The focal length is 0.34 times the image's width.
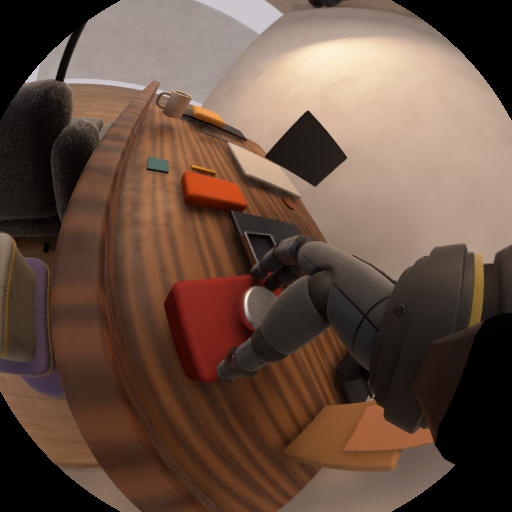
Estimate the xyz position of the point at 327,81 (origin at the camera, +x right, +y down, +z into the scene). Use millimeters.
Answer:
(528, -1288, 742)

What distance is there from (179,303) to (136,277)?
10.1 cm

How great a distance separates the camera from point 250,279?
186 mm

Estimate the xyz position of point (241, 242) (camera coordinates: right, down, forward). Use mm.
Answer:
(-25, -23, 294)

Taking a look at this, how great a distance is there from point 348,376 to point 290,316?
35.2cm

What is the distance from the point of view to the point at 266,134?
1.204 meters

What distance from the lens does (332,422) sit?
157 mm

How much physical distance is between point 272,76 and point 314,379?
224.8 cm

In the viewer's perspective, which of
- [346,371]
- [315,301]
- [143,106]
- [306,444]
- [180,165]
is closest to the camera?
[315,301]

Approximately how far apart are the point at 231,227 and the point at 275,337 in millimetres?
290

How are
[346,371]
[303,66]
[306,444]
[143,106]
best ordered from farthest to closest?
[303,66] > [346,371] > [143,106] > [306,444]

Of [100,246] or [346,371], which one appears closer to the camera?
[100,246]

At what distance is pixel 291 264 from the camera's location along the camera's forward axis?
0.142m

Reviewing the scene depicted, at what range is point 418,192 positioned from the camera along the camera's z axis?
520 mm

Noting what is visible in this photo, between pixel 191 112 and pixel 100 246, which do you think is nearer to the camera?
pixel 100 246

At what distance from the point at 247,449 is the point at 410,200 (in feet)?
3.245

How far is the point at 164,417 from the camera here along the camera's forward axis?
109mm

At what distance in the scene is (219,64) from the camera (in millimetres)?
2906

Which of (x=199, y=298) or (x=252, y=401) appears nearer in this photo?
(x=199, y=298)

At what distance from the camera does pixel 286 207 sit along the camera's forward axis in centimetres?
57.8

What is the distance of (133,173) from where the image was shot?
249mm

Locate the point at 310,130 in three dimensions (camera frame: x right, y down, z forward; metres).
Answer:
(0.147, -0.339, 0.370)

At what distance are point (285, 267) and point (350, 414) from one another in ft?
0.833
